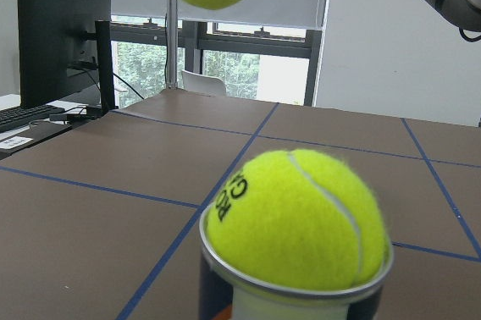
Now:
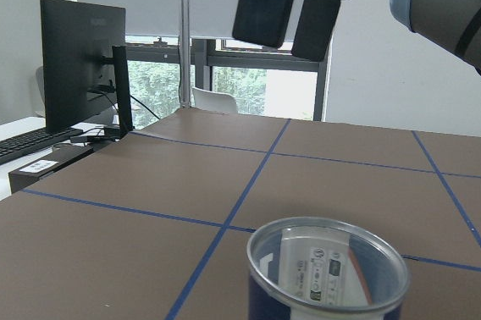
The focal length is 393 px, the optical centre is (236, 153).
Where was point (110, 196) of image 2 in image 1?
[84, 175]
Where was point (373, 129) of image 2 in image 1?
[363, 116]
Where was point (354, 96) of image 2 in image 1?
[345, 84]
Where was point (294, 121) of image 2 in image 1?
[282, 105]
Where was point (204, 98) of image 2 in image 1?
[193, 81]
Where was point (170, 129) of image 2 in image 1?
[154, 109]
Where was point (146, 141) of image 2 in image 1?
[128, 120]
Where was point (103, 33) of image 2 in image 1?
[85, 7]
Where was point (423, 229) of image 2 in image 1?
[408, 215]
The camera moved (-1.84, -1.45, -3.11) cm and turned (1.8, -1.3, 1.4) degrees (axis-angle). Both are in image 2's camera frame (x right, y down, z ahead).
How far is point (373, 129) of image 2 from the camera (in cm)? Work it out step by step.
In image 1: (363, 116)
Lens distortion: small
With the camera's turn undone = (363, 116) rotated by (-1.8, 1.3, -1.4) degrees = (372, 125)
Parallax in y = 125 - 129 = -4 px, too small to triangulate
Depth by eye ≈ 125.0 cm
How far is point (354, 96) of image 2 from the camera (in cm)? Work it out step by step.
In image 1: (345, 84)
Lens distortion: small
With the camera's turn undone = (345, 84) rotated by (-1.8, 1.3, -1.4) degrees = (353, 94)
Parallax in y = 94 - 96 = -2 px, too small to triangulate
Depth by eye ≈ 237.7 cm
